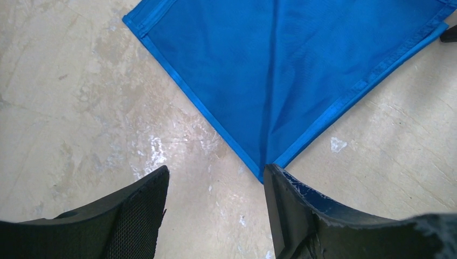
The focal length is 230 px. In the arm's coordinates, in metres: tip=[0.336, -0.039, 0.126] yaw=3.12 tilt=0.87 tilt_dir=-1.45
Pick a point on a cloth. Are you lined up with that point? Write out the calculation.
Cloth: pixel (273, 62)
Where the gripper would land, going straight down: (239, 157)
Error right in the image ≈ 0.036 m
Error up in the image ≈ 0.102 m
Image right, in the arm's axes = (cos(yaw), sin(yaw)) = (cos(3.12), sin(3.12)) = (-1.000, 0.022)
Image up, in the arm's axes = (-sin(yaw), cos(yaw)) = (-0.022, -1.000)
Move = error right × image right + error up × image up = 0.036 × (-1.000, 0.022) + 0.102 × (-0.022, -1.000) = (-0.038, -0.101) m
Target = tip + move = (0.336, -0.039) + (-0.038, -0.101) = (0.298, -0.140) m
Length of the move = √((-0.038)² + (-0.101)²) = 0.108 m
Lined up (within 0.02 m)? 0.108 ≥ 0.02, so no
